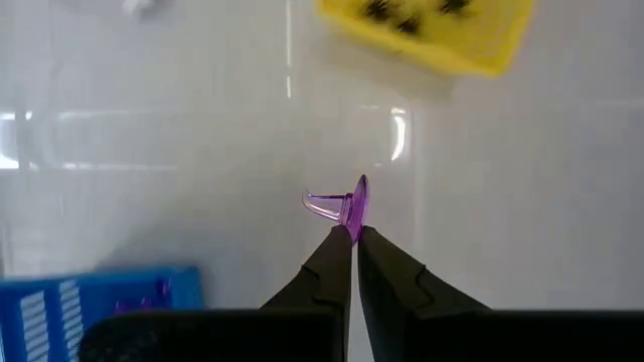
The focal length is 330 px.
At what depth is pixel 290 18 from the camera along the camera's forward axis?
23.4cm

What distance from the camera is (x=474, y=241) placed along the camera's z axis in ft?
0.799

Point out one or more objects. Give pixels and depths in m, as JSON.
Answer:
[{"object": "blue basket", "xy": [99, 300], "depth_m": 0.245}]

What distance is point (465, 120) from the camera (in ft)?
0.776

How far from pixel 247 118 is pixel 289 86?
0.038 m

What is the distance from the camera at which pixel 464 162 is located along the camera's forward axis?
23.9 cm

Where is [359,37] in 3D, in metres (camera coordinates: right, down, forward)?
(0.025, -0.105, 0.232)

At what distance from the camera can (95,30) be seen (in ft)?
0.778

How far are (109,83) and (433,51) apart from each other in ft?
0.749

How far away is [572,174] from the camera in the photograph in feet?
0.781

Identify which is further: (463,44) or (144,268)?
(144,268)

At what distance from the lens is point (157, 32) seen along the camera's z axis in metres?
0.236

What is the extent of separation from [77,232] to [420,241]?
0.860ft

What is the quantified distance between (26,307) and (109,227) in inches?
2.62

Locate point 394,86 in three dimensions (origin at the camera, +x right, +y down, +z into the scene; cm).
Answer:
(5.1, -7.1, 23.6)

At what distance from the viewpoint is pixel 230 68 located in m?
0.237
